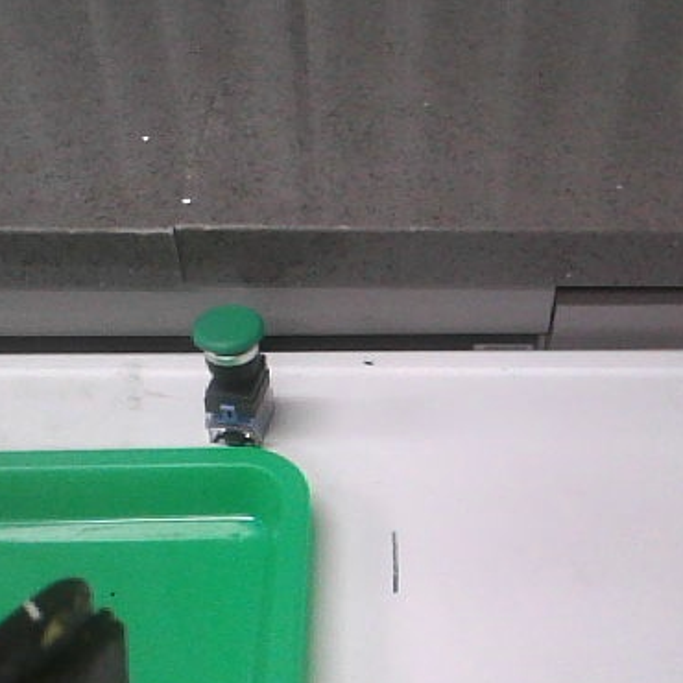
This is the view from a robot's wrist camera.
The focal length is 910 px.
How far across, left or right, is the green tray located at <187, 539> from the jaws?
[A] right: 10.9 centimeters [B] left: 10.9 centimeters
[B]
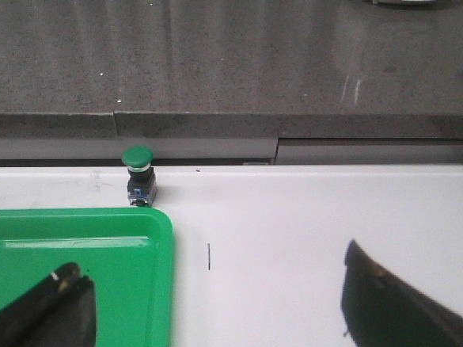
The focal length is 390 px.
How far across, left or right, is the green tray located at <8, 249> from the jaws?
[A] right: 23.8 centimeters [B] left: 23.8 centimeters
[B]
